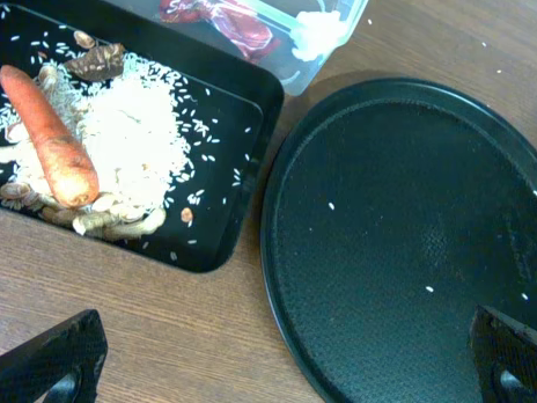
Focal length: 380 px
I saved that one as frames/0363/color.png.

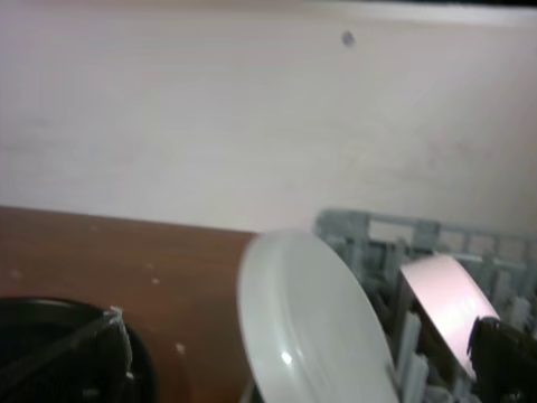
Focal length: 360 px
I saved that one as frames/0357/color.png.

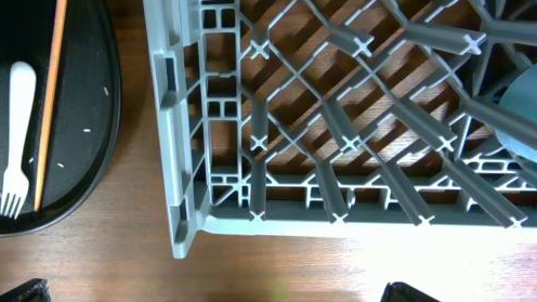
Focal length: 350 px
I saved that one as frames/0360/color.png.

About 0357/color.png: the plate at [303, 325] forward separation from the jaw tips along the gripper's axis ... 9.6 centimeters.
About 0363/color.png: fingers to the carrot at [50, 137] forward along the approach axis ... 18.3 centimeters.
